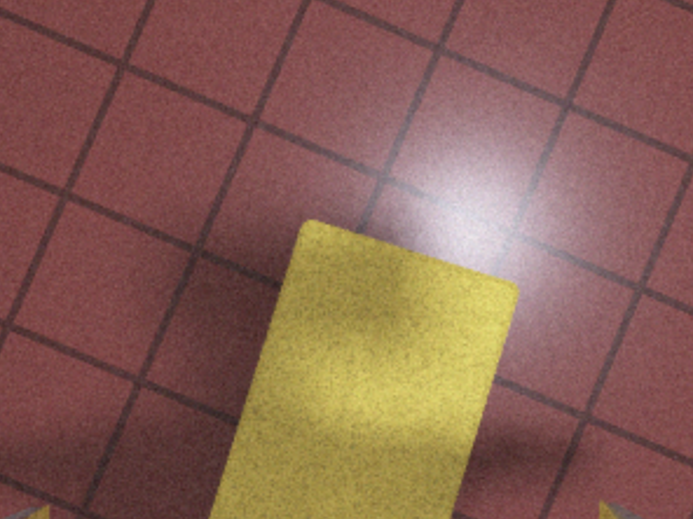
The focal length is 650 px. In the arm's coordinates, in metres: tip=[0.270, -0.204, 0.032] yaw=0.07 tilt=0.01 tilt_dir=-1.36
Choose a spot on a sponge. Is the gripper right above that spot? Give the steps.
Sponge: at (359, 419)
Going straight down, the gripper lands at: (357, 417)
Gap right in the picture ≈ 0.001 m
Gap up in the picture ≈ 0.000 m
Picture right, in the arm's axes = (cos(yaw), sin(yaw)) = (cos(0.07), sin(0.07)) = (0.998, 0.070)
Picture up, in the arm's axes = (-sin(yaw), cos(yaw)) = (-0.070, 0.998)
Move = gap right * picture right + gap up * picture up = 0.001 * (0.998, 0.070) + 0.000 * (-0.070, 0.998) = (0.001, 0.000) m
New position = tip + move = (0.270, -0.204) + (0.001, 0.000) = (0.271, -0.204) m
Length of the move = sqrt(0.001^2 + 0.000^2) = 0.001 m
Lined up (within 0.02 m)? 0.001 < 0.02, so yes
